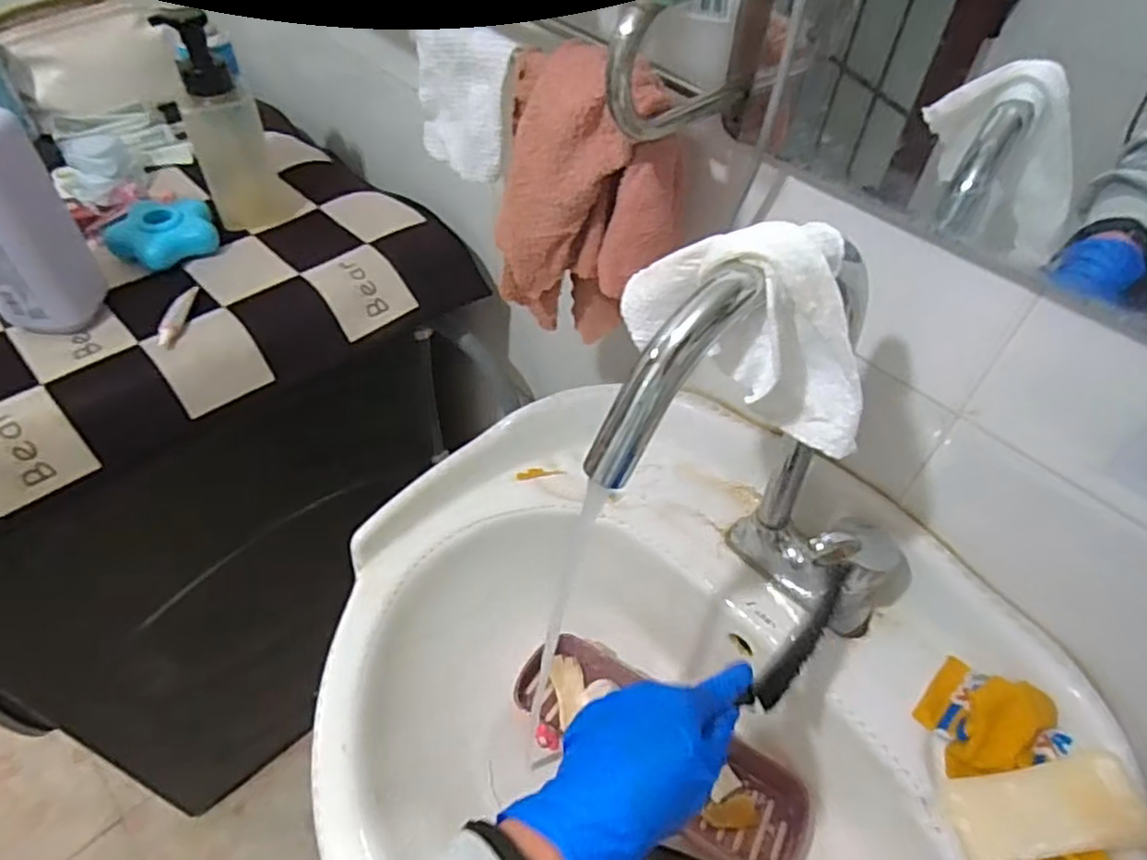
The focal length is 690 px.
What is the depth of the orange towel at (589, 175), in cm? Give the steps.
Edges: (587, 43), (553, 329)
Real size ≈ 20.7 cm
Apparent size = √((587 - 553)² + (329 - 43)²) = 288 px
Depth = focal length × real size / apparent size = 690 × 20.7 / 288 = 49.6 cm
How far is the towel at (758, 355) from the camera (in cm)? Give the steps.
Edges: (626, 330), (850, 330)
Real size ≈ 11.1 cm
Apparent size = 850 - 626 = 224 px
Depth = focal length × real size / apparent size = 690 × 11.1 / 224 = 34.2 cm
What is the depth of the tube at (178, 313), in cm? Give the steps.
Edges: (194, 285), (165, 348)
Real size ≈ 6.5 cm
Apparent size = √((194 - 165)² + (348 - 285)²) = 69 px
Depth = focal length × real size / apparent size = 690 × 6.5 / 69 = 65.0 cm
